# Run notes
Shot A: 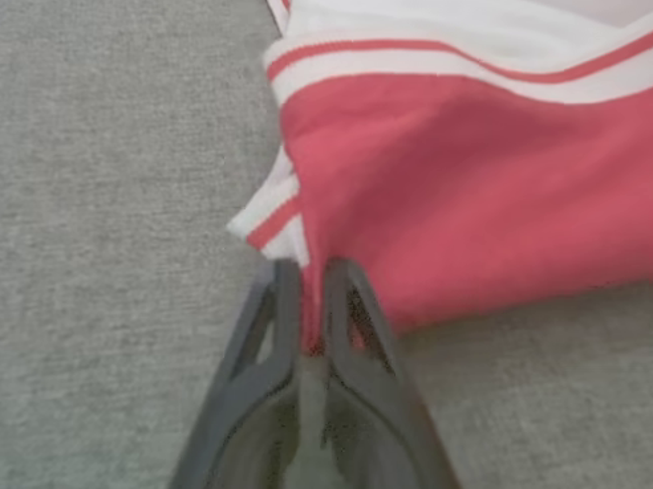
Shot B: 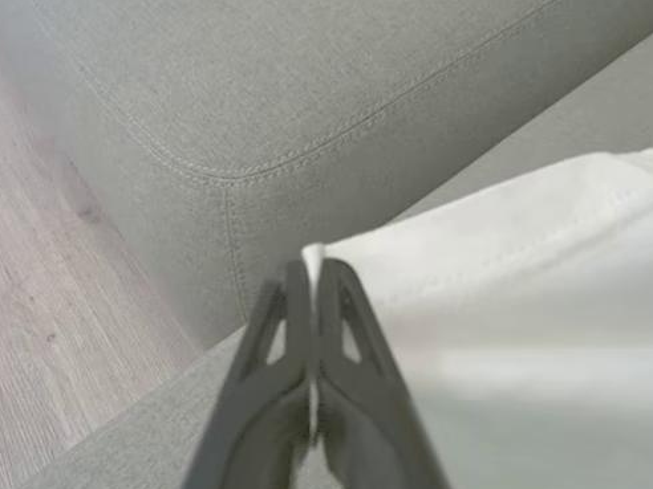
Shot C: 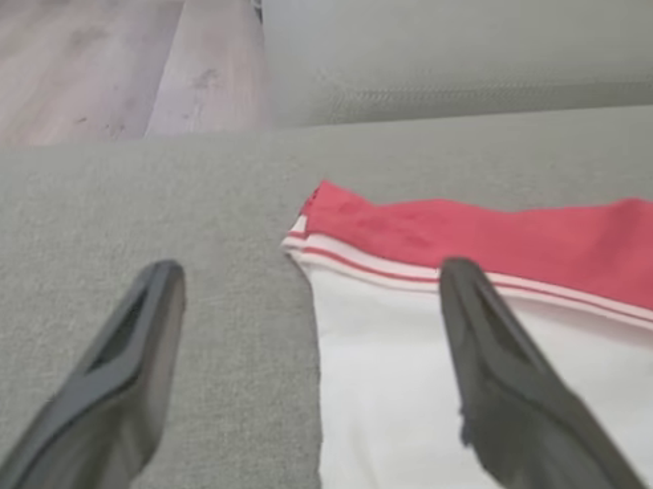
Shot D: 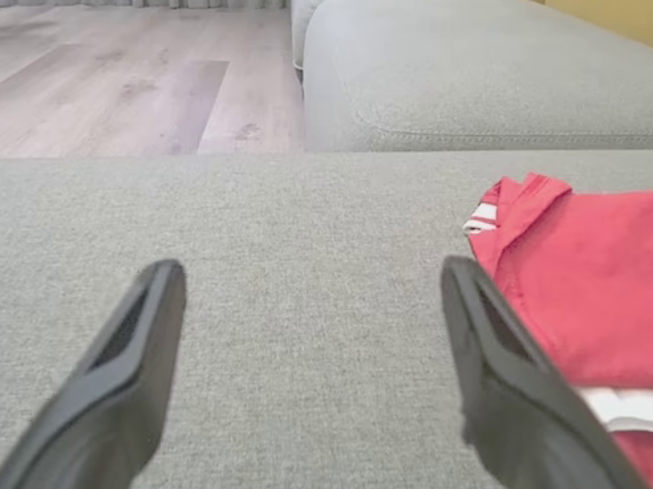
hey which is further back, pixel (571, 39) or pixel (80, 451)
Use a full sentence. Out of pixel (571, 39) and pixel (80, 451), the one further from the camera is pixel (571, 39).
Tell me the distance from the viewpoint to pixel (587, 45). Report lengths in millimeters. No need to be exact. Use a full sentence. From the viewpoint of this photo, pixel (587, 45) is 940 mm away.
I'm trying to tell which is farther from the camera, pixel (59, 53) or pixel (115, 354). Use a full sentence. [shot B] Of pixel (59, 53) and pixel (115, 354), the one farther from the camera is pixel (115, 354).
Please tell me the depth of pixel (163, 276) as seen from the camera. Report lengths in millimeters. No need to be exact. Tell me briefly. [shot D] The range from the camera to pixel (163, 276) is 98 mm.
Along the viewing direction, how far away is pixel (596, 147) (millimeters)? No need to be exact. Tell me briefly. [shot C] The depth at pixel (596, 147) is 394 mm.
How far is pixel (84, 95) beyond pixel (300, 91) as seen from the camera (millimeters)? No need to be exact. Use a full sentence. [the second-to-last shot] Along the optical axis, pixel (84, 95) is offset behind pixel (300, 91) by 799 mm.
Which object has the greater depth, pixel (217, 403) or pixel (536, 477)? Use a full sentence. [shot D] Comparing pixel (536, 477) and pixel (217, 403), the more distant object is pixel (217, 403).
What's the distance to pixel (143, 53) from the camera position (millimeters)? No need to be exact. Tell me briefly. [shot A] Measured from the camera, pixel (143, 53) is 174 mm away.
